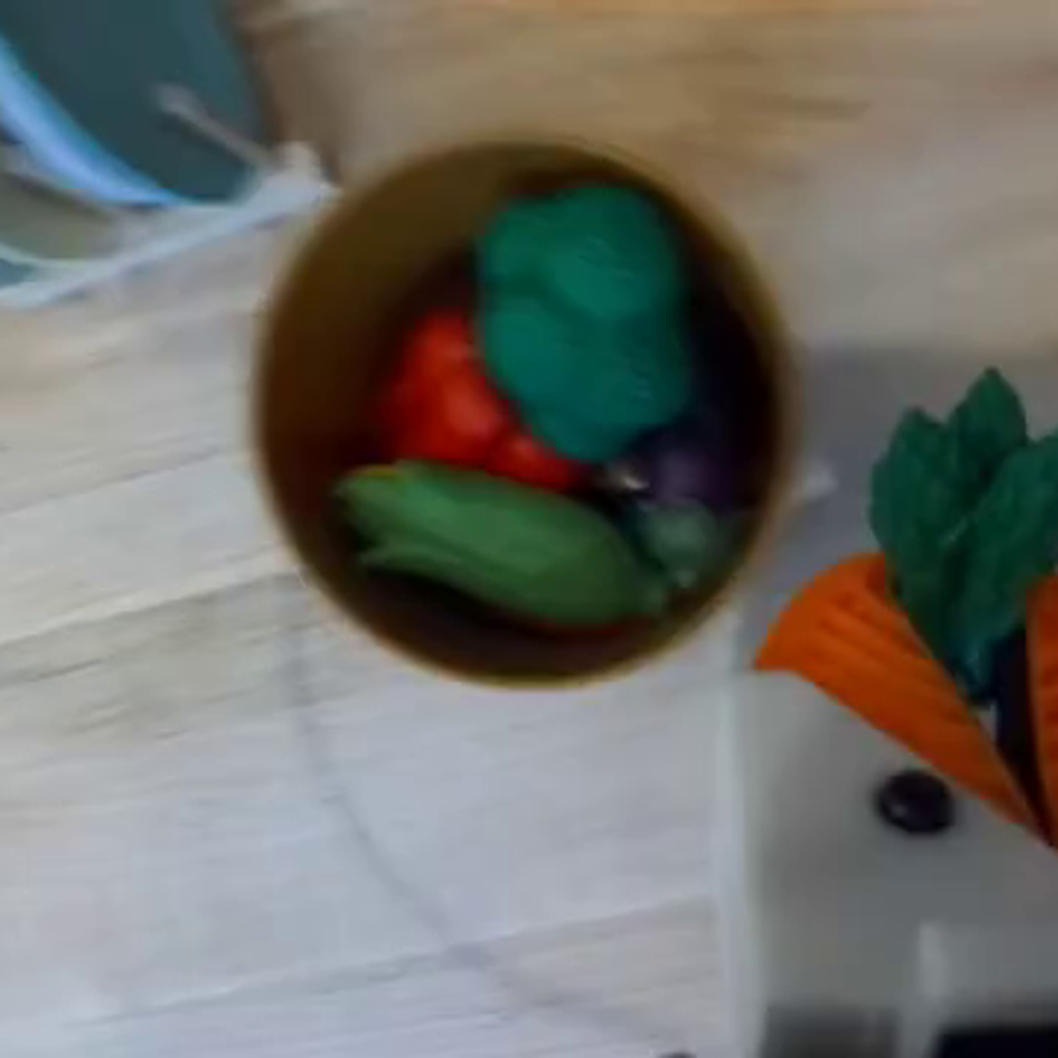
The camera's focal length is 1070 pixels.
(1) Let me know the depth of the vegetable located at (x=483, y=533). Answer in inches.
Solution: 11.3
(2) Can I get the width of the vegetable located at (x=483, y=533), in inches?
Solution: 1.3
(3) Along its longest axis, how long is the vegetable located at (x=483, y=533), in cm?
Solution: 9.2
